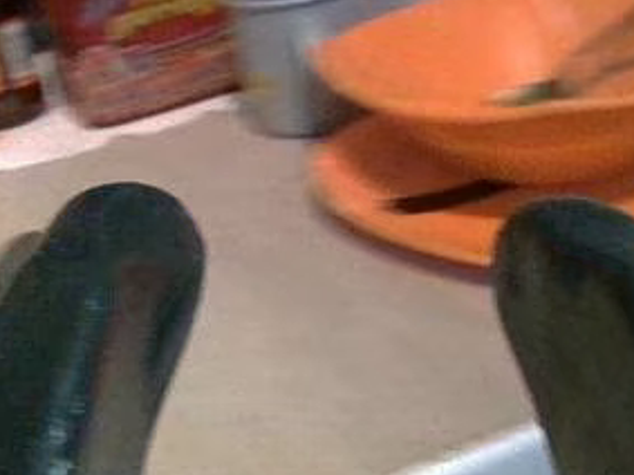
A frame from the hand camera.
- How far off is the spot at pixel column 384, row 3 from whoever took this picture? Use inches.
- Maybe 22.7 in.
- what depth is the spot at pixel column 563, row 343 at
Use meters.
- Somewhere near 0.090 m.
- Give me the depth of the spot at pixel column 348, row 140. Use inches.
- Its depth is about 17.2 in.
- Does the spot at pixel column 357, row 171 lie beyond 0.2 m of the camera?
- yes
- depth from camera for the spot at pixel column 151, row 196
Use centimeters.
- The spot at pixel column 151, row 196 sits about 9.7 cm away.
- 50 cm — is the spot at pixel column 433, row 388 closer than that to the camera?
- yes
